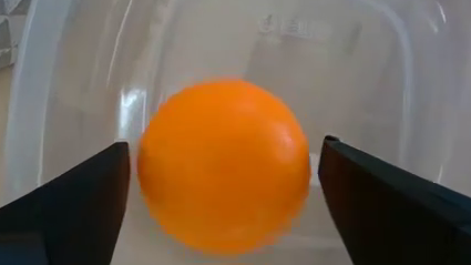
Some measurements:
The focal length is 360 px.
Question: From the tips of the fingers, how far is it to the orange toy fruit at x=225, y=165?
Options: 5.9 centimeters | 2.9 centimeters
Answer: 2.9 centimeters

